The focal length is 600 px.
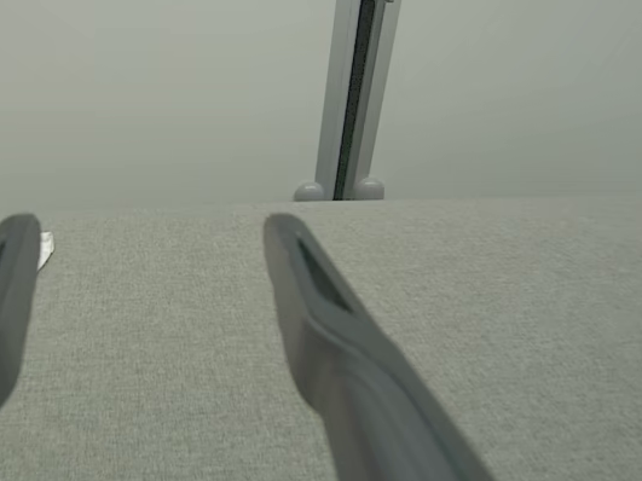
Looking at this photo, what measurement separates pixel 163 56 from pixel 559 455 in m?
0.553

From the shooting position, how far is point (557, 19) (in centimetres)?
78.3

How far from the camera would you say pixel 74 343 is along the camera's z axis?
0.935 feet

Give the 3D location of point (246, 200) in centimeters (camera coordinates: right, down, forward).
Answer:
(-9.8, -5.3, 78.0)

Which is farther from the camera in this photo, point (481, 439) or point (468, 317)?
point (468, 317)

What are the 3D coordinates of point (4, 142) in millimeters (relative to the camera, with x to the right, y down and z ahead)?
(-377, -117, 643)

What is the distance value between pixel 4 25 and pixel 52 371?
19.19 inches

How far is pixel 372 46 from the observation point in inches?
29.29

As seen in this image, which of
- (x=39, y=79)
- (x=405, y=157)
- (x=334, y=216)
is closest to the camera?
(x=334, y=216)

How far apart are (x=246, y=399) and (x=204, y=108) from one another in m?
0.498

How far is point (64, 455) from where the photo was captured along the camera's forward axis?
22.9 cm

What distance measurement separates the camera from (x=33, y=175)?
2.216ft

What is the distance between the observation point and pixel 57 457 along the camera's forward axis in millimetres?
228

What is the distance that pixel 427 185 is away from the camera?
2.820ft

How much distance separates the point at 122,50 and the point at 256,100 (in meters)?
0.174

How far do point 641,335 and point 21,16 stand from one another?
612 millimetres

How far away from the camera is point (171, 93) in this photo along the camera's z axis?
26.65 inches

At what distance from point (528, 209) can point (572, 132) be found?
1.411 feet

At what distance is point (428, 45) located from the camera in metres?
0.755

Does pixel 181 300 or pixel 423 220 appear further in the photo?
pixel 423 220

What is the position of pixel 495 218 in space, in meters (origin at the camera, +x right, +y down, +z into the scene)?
(0.123, -0.018, 0.478)

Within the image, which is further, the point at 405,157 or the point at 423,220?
the point at 405,157

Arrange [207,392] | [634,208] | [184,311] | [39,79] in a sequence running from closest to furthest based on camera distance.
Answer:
[207,392], [184,311], [634,208], [39,79]
